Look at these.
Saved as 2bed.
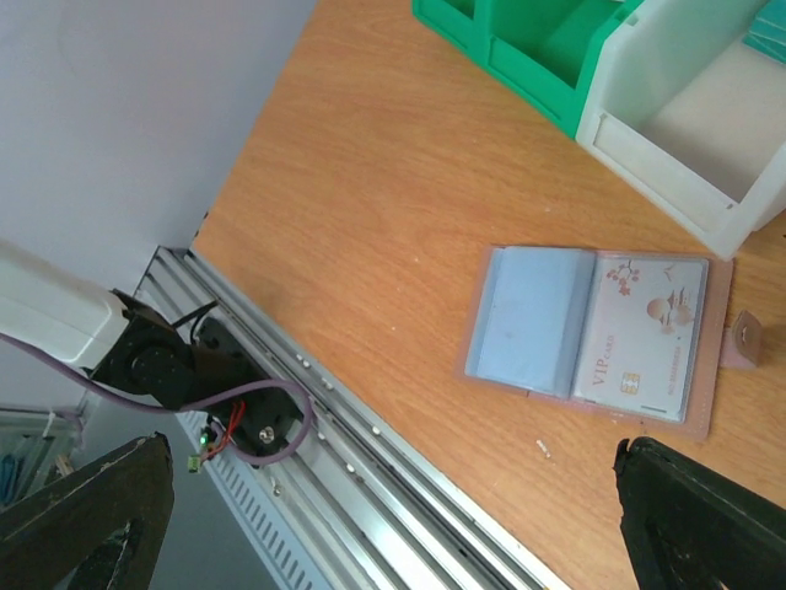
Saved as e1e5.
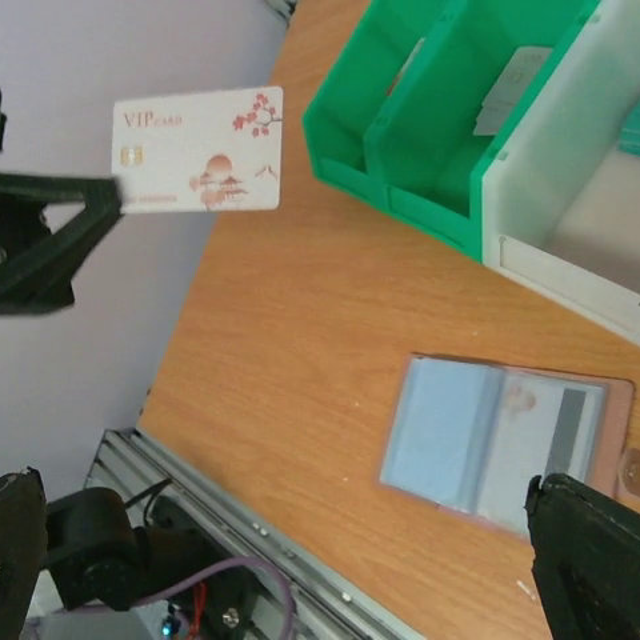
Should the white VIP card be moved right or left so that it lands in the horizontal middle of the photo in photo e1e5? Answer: Right.
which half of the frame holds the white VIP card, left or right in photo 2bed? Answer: Right.
